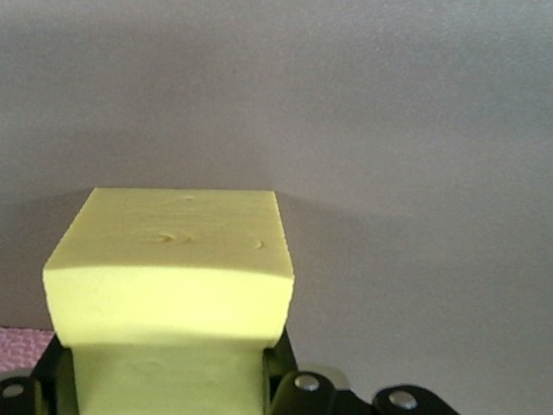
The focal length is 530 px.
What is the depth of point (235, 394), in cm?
13.7
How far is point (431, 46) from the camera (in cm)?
16.8
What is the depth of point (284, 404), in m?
0.107
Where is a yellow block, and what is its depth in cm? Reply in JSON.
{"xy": [169, 283], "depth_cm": 13.0}
